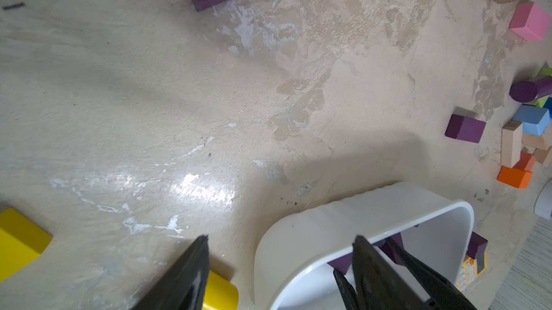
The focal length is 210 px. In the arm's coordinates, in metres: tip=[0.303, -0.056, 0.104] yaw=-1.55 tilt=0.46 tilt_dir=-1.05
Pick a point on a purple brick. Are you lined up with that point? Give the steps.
Purple brick: pixel (465, 128)
Going straight down, the gripper lands at: (239, 166)
Gap right in the image ≈ 0.290 m
Gap up in the image ≈ 0.003 m
Image right, in the arm's axes = (cos(yaw), sin(yaw)) = (cos(-1.55), sin(-1.55)) = (0.021, -1.000)
Image up, in the arm's axes = (-sin(yaw), cos(yaw)) = (1.000, 0.021)
Move = gap right × image right + gap up × image up = 0.290 × (0.021, -1.000) + 0.003 × (1.000, 0.021) = (0.009, -0.290) m
New position = tip + move = (0.303, -0.056) + (0.009, -0.290) = (0.312, -0.346) m
Length of the move = √(0.009² + (-0.290)²) = 0.290 m
Lined up (within 0.02 m)? 0.290 ≥ 0.02, so no
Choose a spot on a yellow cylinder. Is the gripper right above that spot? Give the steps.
Yellow cylinder: pixel (220, 300)
Going straight down, the gripper lands at: (239, 166)
Gap right in the image ≈ -0.025 m
Gap up in the image ≈ -0.100 m
Image right, in the arm's axes = (cos(yaw), sin(yaw)) = (cos(-1.55), sin(-1.55)) = (0.021, -1.000)
Image up, in the arm's axes = (-sin(yaw), cos(yaw)) = (1.000, 0.021)
Move = gap right × image right + gap up × image up = -0.025 × (0.021, -1.000) + (-0.100) × (1.000, 0.021) = (-0.101, 0.023) m
New position = tip + move = (0.303, -0.056) + (-0.101, 0.023) = (0.202, -0.033) m
Length of the move = √((-0.101)² + 0.023²) = 0.104 m
Lined up (within 0.02 m)? 0.104 ≥ 0.02, so no
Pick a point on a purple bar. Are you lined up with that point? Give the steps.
Purple bar: pixel (523, 95)
Going straight down, the gripper lands at: (239, 166)
Gap right in the image ≈ 0.416 m
Gap up in the image ≈ 0.037 m
Image right, in the arm's axes = (cos(yaw), sin(yaw)) = (cos(-1.55), sin(-1.55)) = (0.021, -1.000)
Image up, in the arm's axes = (-sin(yaw), cos(yaw)) = (1.000, 0.021)
Move = gap right × image right + gap up × image up = 0.416 × (0.021, -1.000) + 0.037 × (1.000, 0.021) = (0.046, -0.415) m
New position = tip + move = (0.303, -0.056) + (0.046, -0.415) = (0.349, -0.471) m
Length of the move = √(0.046² + (-0.415)²) = 0.418 m
Lined up (within 0.02 m)? 0.418 ≥ 0.02, so no
